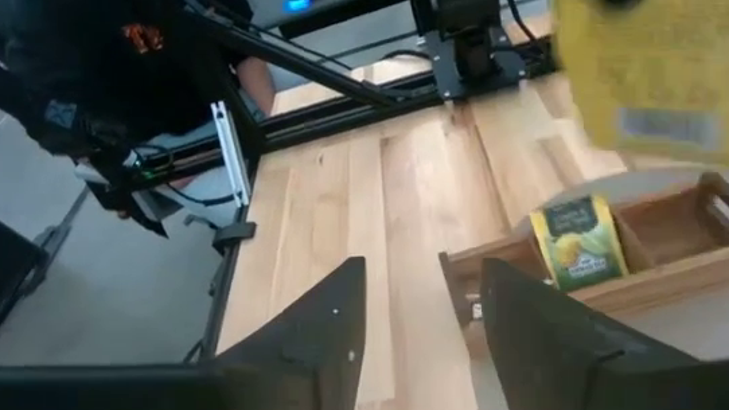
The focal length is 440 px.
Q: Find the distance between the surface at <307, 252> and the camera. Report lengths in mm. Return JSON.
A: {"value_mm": 532}
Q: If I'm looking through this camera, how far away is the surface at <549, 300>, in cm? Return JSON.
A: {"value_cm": 7.8}
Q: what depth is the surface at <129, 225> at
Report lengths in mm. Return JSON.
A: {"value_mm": 2219}
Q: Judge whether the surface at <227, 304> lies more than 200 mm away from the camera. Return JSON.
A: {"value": true}
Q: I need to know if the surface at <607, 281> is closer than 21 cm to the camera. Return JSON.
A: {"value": false}
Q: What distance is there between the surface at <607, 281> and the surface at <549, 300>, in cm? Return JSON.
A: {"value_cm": 33.2}
